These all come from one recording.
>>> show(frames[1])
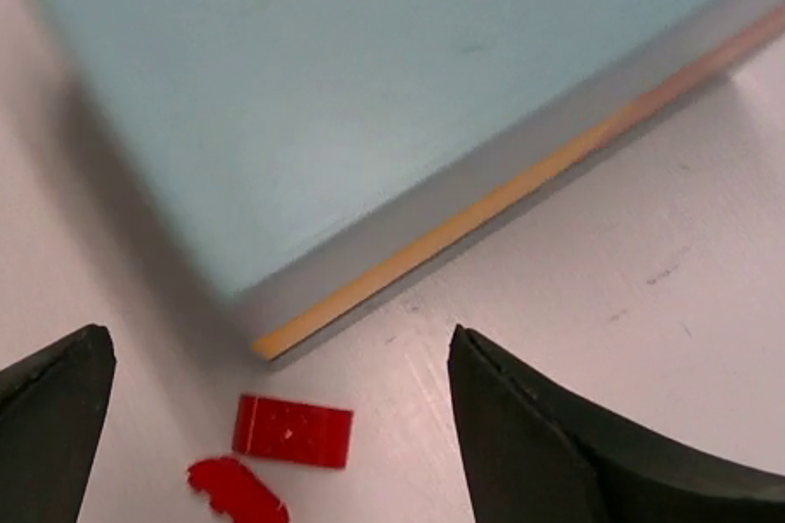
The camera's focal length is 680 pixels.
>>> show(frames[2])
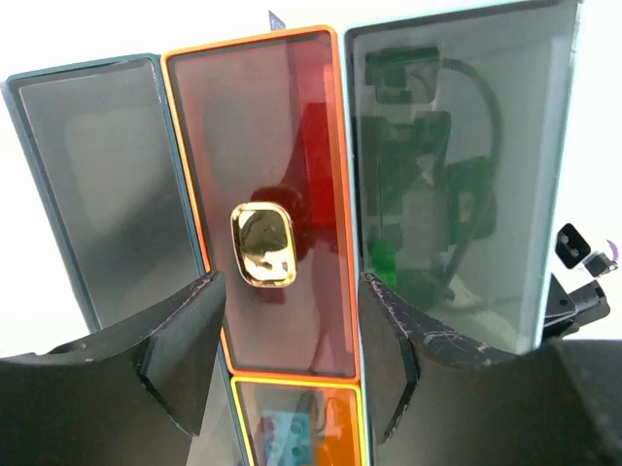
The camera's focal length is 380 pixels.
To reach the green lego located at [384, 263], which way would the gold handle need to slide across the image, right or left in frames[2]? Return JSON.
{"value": "right"}
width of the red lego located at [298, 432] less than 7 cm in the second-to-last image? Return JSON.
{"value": true}
